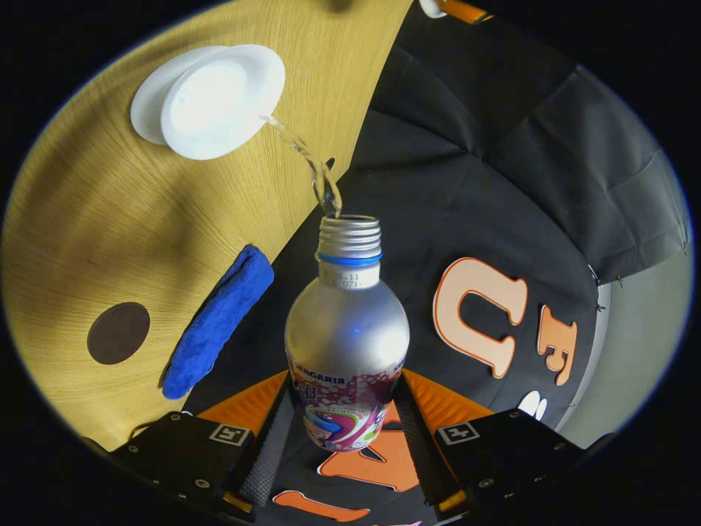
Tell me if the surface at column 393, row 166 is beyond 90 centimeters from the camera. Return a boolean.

false

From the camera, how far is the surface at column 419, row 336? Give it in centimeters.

40.4 centimeters

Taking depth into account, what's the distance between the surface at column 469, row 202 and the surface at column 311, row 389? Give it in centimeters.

56.2 centimeters

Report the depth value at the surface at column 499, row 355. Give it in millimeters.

400 millimeters

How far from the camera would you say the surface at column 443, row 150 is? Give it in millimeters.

497 millimeters

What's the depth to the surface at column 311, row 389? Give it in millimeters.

94 millimeters

